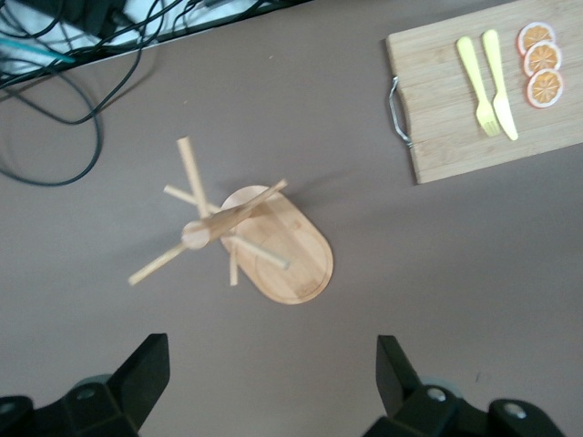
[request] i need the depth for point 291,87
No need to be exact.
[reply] The depth is 0.57 metres.
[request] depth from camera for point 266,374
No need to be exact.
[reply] 0.62 metres or so.
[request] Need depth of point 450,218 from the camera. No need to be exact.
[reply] Approximately 0.59 metres.
